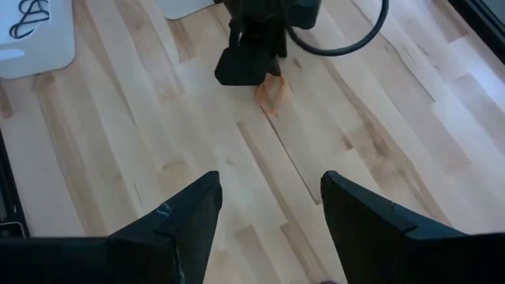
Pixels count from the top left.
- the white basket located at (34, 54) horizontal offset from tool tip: left: 32.2 cm
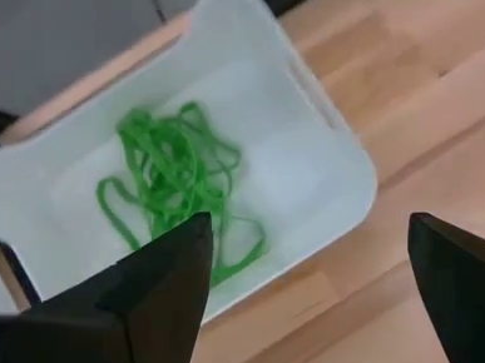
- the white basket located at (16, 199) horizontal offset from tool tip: left: 17.4 cm
